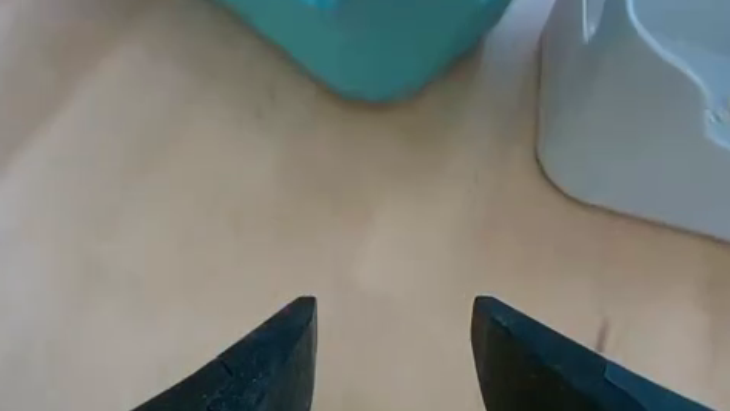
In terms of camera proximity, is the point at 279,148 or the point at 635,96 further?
the point at 279,148

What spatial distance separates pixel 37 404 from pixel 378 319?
11.7cm

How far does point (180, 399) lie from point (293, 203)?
146mm

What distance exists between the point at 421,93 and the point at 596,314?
0.415 feet

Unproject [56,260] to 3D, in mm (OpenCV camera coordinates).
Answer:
(-113, 20, 176)

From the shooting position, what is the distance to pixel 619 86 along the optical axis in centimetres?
17.6

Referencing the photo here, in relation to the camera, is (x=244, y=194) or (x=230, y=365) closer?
(x=230, y=365)

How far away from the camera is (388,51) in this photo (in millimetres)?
198

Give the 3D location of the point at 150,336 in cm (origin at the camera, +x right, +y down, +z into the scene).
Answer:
(-7.5, 4.6, 16.8)

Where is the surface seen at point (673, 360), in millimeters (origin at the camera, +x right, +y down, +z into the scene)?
(121, 61, 197)

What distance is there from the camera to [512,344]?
0.084 meters

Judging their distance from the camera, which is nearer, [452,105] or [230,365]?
[230,365]

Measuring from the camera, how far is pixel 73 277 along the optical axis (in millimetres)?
174

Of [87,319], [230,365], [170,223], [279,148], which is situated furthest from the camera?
[279,148]

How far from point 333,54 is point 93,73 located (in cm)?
11.0

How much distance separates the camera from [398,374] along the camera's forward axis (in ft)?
0.578

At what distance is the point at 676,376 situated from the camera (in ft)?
0.636

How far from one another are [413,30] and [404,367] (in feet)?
0.405

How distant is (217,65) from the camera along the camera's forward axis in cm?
23.4

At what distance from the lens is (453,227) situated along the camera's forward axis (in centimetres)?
21.1

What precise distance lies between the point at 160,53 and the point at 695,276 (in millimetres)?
260

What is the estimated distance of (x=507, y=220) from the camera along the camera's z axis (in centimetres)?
21.7

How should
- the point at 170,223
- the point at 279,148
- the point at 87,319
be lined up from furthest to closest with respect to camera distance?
the point at 279,148, the point at 170,223, the point at 87,319
